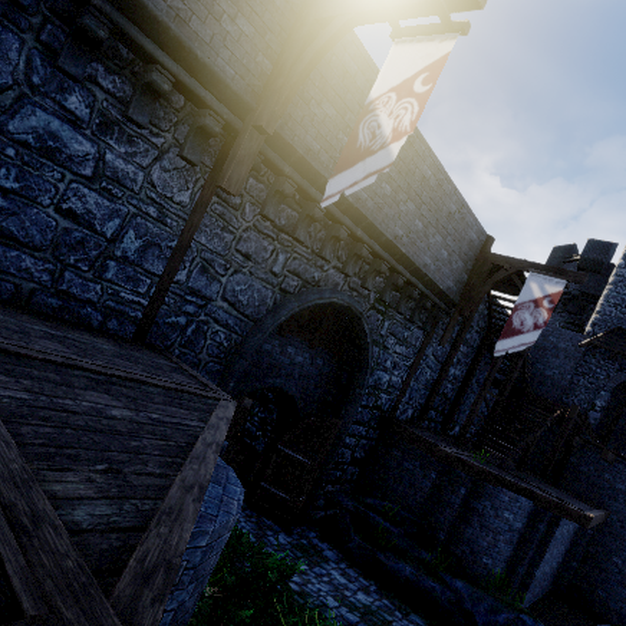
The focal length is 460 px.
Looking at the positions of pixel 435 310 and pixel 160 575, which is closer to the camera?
pixel 160 575

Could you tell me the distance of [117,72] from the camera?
6831mm

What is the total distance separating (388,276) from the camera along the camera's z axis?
1305 centimetres

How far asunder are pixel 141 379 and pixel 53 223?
2.88 metres

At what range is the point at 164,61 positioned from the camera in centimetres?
681

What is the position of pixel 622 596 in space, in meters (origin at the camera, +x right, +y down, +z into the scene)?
(12.63, 11.58, 17.84)

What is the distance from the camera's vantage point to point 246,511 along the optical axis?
13.0m

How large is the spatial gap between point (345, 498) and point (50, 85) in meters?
12.2

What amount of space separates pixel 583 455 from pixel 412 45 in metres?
20.1

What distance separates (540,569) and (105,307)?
15.6m

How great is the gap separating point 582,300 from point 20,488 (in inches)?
1183

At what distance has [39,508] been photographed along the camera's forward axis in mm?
2334

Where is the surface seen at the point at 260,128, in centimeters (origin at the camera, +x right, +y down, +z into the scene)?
(-85, -299, 771)

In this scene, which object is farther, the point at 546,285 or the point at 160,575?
the point at 546,285

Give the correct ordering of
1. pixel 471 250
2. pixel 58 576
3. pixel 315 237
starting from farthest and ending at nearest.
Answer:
1. pixel 471 250
2. pixel 315 237
3. pixel 58 576

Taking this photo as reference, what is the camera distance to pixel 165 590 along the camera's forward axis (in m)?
2.16

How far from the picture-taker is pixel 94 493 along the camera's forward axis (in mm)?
2793

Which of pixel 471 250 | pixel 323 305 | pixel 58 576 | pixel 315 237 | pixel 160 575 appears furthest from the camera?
pixel 471 250

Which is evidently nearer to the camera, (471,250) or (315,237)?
(315,237)

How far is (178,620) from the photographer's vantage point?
380cm

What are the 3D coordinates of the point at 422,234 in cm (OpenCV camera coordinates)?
(304, -212, 1274)

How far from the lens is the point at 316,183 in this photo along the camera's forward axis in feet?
31.3

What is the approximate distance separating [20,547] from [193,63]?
6.94 meters
